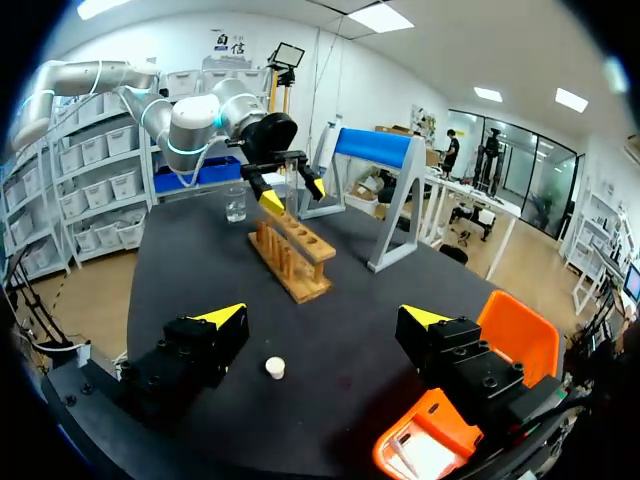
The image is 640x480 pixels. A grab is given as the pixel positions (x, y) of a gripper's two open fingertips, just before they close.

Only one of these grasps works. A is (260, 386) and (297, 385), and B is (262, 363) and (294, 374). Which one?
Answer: B

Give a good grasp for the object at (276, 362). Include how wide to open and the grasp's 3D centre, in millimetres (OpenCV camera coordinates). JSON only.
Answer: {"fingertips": [[259, 374], [293, 368]], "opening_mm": 43, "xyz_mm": [-58, 168, 212]}

